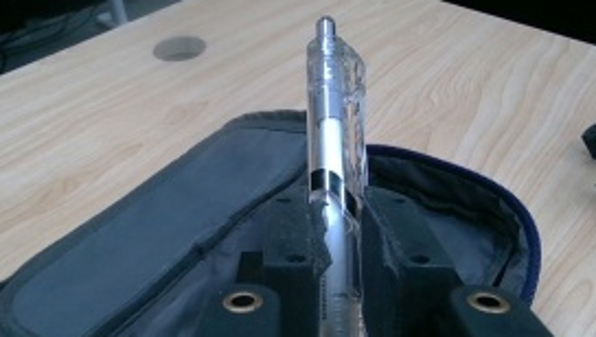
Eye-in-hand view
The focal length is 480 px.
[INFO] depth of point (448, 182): 259 mm.
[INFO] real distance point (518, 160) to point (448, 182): 99 mm.
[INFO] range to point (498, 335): 62 mm.
